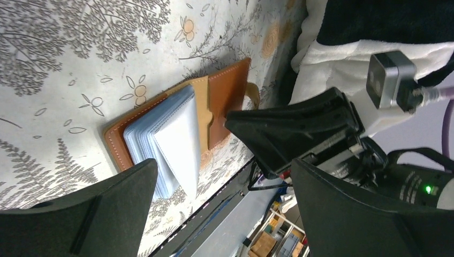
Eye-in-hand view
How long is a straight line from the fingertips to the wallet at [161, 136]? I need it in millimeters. 54
